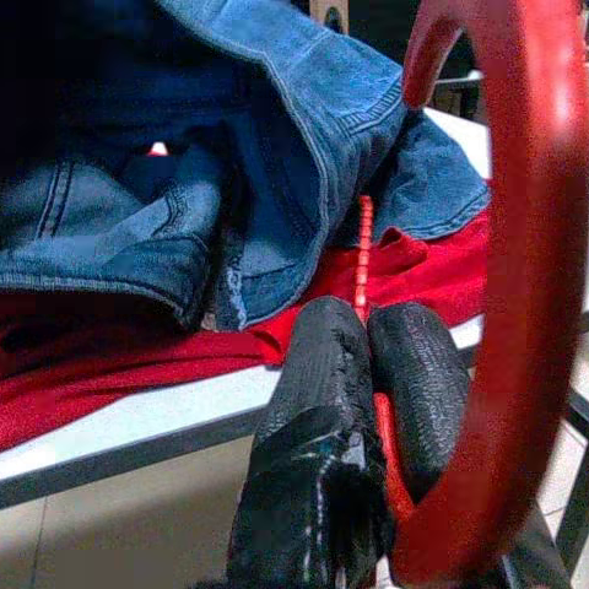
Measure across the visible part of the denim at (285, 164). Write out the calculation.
True size ≈ 28.5 cm
Edges: (17, 164), (469, 164)
Apparent size = 469 - 17 = 452 px
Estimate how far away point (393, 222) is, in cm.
31.7
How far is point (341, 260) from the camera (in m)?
0.280
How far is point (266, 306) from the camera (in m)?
0.245
